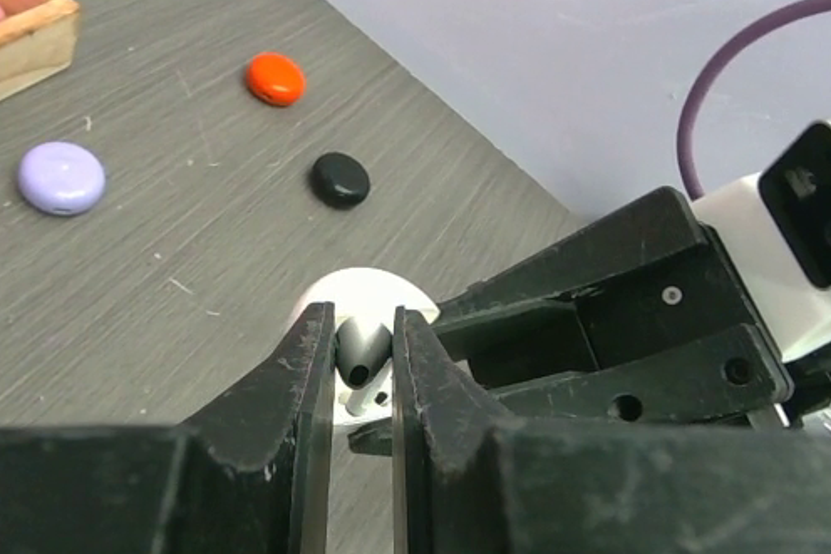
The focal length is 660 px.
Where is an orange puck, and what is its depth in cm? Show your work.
Location: (275, 79)
Edge pixels: (248, 65), (302, 92)
Apparent span = sqrt((302 - 248)^2 + (92 - 65)^2) = 60 px
Actual span: about 4.9 cm
Distance from the camera = focal length * actual span / apparent span = 660 * 4.9 / 60 = 53.9 cm
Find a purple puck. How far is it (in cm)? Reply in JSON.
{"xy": [59, 174], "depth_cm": 39.0}
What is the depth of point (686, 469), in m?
0.033
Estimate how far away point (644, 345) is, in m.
0.213
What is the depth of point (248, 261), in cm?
44.6
